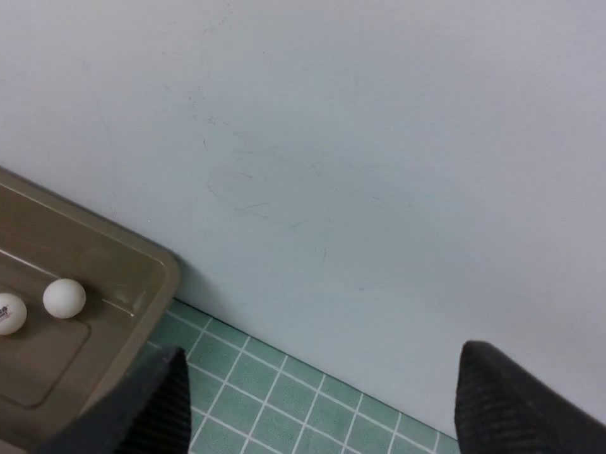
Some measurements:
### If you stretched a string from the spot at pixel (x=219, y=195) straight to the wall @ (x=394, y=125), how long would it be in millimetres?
183

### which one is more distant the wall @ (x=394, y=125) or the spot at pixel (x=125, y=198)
spot at pixel (x=125, y=198)

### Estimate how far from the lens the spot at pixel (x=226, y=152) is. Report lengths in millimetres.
456

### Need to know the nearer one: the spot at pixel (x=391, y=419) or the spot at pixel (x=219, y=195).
spot at pixel (x=219, y=195)

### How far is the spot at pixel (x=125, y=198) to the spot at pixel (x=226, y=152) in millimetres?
149

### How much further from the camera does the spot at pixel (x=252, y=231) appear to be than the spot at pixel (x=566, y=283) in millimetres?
90

